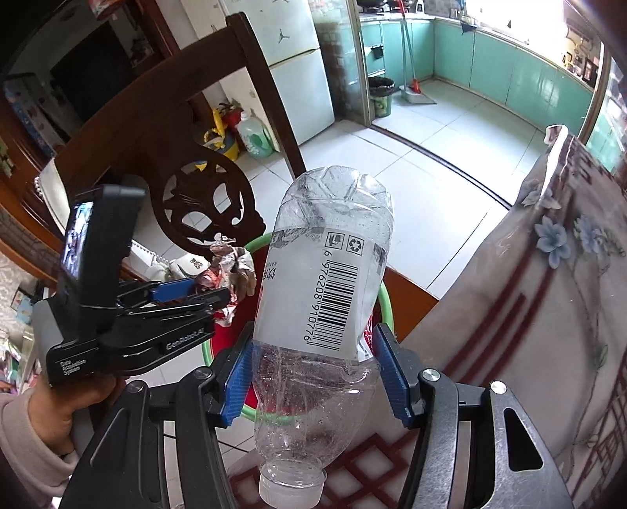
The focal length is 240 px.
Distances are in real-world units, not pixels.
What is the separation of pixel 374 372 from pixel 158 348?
112 millimetres

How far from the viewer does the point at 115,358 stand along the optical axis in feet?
0.279

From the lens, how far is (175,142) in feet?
0.892

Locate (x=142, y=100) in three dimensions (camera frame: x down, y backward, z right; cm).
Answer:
(-21.9, -20.3, -22.8)

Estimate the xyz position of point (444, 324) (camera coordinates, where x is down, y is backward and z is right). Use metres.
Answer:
(0.048, -0.169, 0.104)

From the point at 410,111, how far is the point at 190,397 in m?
2.020

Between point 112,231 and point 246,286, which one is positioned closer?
point 112,231

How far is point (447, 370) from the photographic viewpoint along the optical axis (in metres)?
0.145

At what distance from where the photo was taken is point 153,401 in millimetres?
62

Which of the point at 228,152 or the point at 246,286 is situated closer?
the point at 246,286

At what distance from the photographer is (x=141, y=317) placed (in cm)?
11.6

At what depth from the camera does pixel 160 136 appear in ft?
0.827

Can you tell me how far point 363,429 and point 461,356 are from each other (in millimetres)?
89

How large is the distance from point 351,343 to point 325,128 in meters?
1.728

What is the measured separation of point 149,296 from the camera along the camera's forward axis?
182 mm

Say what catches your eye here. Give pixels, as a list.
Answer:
- clear plastic bottle (324, 298)
- bench (541, 314)

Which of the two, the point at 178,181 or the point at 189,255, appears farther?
the point at 189,255

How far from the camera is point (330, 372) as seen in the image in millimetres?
91
